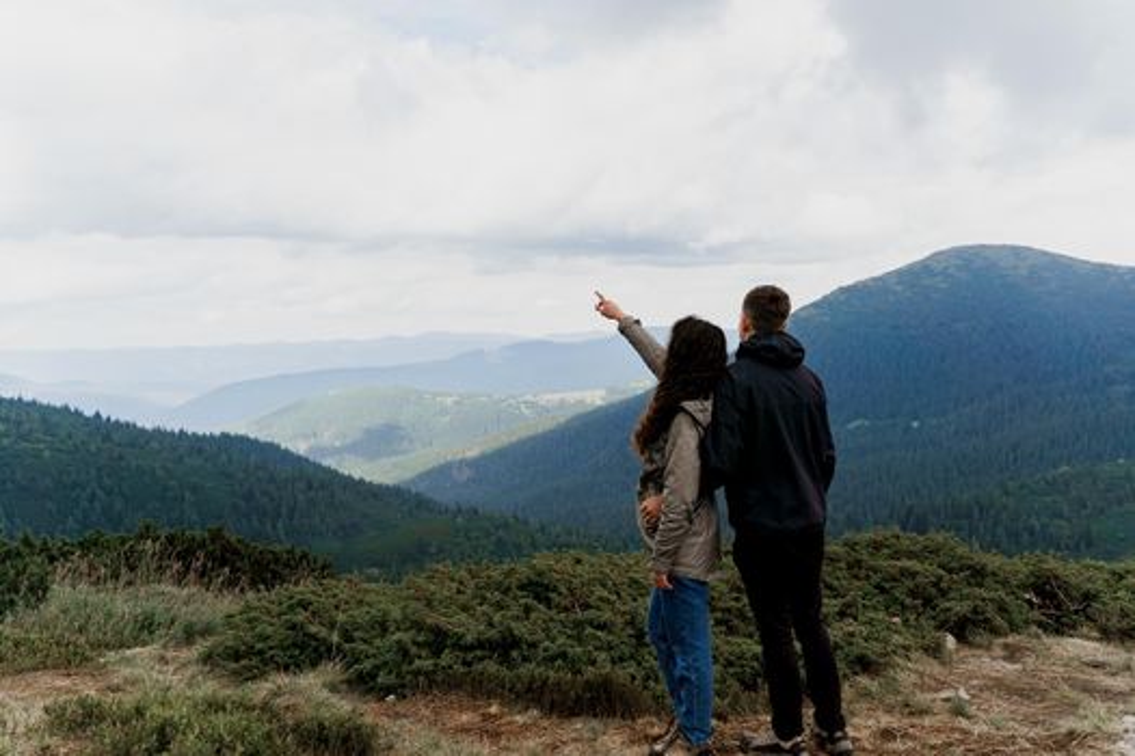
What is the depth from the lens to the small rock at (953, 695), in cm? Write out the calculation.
Opposite edges: (936, 696), (969, 695)
Physical size across the line of sight ≈ 31.6 cm
Size in pixels = √((969 − 936)² + (696 − 695)²) = 33 px
Focal length ≈ 870 px
Distance = focal length × physical size / size in pixels = 870 × 31.6 / 33 = 833.1 cm
